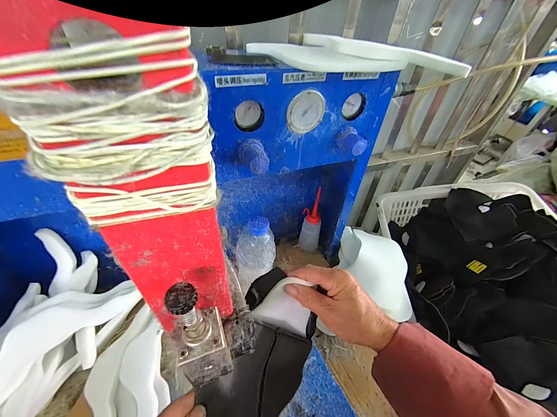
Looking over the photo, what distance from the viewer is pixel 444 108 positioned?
2.263ft

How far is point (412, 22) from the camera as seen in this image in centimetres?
48.6

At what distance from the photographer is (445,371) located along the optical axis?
0.796ft

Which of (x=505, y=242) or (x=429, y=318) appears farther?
(x=505, y=242)

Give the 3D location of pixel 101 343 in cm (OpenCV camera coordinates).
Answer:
(-30.4, 23.2, 41.7)

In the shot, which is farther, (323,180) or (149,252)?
(323,180)

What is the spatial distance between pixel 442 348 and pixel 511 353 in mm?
401

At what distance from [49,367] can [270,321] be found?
36.0 centimetres

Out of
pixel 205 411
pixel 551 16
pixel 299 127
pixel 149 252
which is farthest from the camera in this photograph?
pixel 551 16

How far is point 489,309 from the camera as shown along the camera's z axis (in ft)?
1.747

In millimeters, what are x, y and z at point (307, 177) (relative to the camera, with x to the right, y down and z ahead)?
(69, -75, 572)

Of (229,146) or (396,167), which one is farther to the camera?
(396,167)

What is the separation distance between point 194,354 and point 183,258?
0.264 ft

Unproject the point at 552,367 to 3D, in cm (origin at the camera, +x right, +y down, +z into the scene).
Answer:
(50.7, 29.3, 45.0)

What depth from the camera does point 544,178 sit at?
5.445 ft

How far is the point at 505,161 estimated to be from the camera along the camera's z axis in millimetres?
2049

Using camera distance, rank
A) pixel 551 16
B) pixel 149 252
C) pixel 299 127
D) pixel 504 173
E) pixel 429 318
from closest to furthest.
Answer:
pixel 149 252 → pixel 299 127 → pixel 429 318 → pixel 551 16 → pixel 504 173

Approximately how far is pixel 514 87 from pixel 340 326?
0.796 metres

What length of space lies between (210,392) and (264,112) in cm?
34.3

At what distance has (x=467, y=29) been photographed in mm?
513

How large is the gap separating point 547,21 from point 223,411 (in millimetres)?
1013

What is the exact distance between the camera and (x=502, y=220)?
59.9 cm

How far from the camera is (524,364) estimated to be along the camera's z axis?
473mm
